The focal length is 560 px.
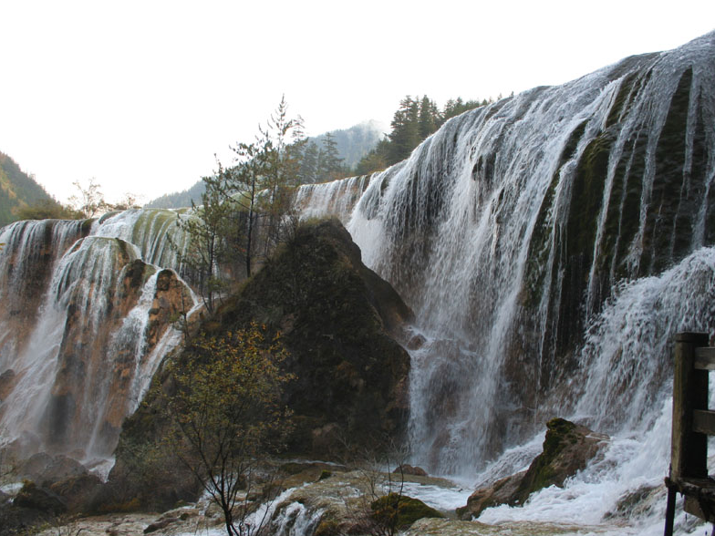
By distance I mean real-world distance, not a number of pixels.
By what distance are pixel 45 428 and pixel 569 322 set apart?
25.7 meters

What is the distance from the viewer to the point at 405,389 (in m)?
18.0

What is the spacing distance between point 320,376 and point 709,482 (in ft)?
51.0

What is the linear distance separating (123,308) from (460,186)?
1801cm

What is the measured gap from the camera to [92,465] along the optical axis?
2424 centimetres

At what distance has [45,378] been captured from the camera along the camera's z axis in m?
30.6

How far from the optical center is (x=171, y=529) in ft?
42.2

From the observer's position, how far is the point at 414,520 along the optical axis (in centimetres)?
914

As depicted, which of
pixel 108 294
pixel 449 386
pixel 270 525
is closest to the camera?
pixel 270 525

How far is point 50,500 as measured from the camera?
53.7 ft

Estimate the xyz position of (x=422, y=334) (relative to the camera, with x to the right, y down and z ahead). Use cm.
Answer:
(243, 246, 2063)

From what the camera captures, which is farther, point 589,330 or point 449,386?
point 449,386

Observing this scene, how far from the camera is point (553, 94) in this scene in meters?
20.8

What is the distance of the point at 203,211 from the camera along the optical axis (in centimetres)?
2512

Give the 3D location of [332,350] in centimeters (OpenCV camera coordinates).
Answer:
(-86, 285, 1921)

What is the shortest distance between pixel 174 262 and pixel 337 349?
66.3 ft

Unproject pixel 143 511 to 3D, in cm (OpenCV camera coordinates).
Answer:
(-624, 713, 1634)

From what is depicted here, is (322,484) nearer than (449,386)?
Yes

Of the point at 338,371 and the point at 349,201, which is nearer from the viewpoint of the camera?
the point at 338,371

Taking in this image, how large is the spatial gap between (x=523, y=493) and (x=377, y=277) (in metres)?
13.0

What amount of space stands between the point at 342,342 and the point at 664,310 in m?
10.5

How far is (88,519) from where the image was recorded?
53.0ft

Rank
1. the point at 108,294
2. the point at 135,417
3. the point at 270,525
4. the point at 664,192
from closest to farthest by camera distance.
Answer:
the point at 270,525 < the point at 664,192 < the point at 135,417 < the point at 108,294
